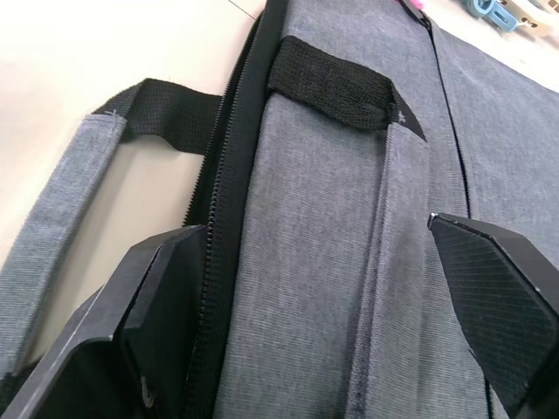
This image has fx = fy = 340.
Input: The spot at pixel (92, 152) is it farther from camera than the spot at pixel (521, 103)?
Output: no
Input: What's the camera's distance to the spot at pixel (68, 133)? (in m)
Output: 0.131 m
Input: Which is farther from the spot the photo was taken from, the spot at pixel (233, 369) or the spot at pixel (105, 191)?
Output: the spot at pixel (105, 191)
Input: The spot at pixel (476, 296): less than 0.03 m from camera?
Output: no
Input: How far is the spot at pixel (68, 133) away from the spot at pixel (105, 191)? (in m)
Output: 0.029 m
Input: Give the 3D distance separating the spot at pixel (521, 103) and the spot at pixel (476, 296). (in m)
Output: 0.190 m
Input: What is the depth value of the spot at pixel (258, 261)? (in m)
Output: 0.092 m
